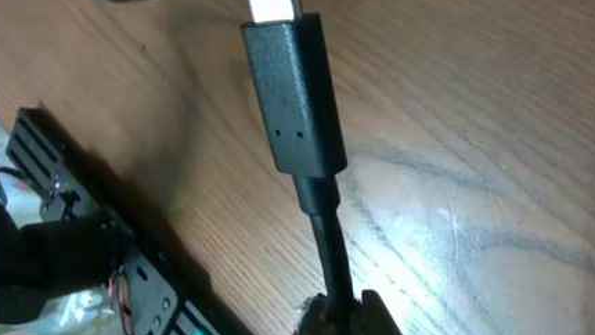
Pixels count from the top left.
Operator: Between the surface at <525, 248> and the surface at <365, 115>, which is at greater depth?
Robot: the surface at <365, 115>
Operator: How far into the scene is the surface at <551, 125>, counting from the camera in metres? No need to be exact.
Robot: 0.23 m
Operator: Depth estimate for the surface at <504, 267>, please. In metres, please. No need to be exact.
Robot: 0.25 m
